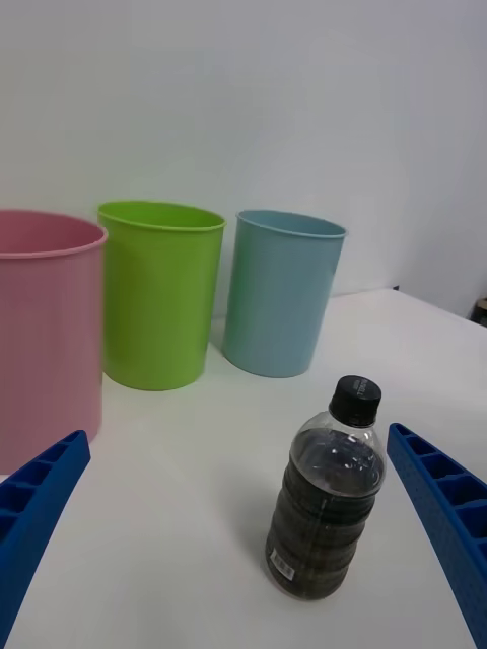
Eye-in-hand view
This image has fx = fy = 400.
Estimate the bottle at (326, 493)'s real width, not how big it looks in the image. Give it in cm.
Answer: 6.5 cm
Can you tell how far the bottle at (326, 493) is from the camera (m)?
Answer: 0.268 m
